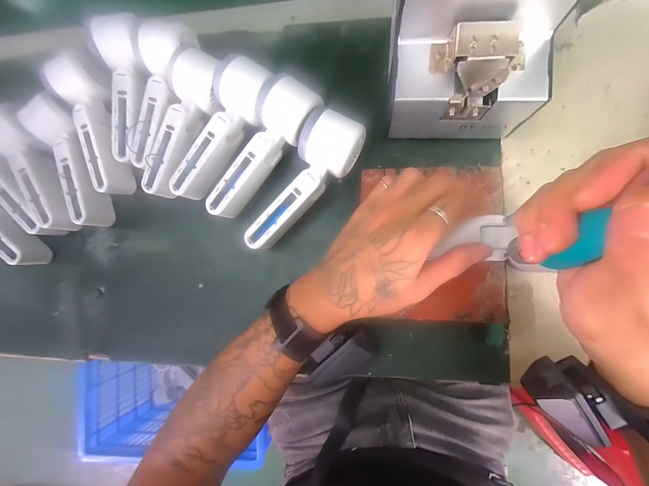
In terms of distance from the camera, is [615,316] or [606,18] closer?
[615,316]

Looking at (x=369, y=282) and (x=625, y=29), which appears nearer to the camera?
(x=369, y=282)

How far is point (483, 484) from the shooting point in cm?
36.0

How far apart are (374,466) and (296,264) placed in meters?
0.291

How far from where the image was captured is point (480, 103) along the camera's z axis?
9.56 inches

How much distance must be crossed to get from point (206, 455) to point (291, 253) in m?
0.206

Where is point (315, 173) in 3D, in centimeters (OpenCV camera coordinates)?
(-0.9, -7.1, 29.0)

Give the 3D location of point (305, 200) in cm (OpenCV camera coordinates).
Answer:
(-2.0, -4.4, 29.3)

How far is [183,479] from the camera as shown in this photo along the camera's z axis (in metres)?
0.252

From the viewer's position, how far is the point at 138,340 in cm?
35.6

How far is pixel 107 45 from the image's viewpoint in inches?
12.27

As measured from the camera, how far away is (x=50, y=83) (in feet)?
1.023

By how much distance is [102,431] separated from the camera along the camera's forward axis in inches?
27.76

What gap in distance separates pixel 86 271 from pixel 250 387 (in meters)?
0.263

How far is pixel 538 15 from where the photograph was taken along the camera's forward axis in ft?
0.738

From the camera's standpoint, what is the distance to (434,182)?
23.1 centimetres

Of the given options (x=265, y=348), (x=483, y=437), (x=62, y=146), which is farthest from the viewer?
(x=483, y=437)

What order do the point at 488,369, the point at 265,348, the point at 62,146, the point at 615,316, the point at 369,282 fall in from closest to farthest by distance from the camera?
1. the point at 615,316
2. the point at 369,282
3. the point at 265,348
4. the point at 488,369
5. the point at 62,146

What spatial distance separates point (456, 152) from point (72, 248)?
1.537 feet

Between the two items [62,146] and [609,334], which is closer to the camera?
[609,334]

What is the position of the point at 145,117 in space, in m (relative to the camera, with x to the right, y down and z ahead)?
(-0.199, -0.140, 0.317)

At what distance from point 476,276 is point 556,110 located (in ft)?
0.663

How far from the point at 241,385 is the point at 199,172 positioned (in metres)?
0.223
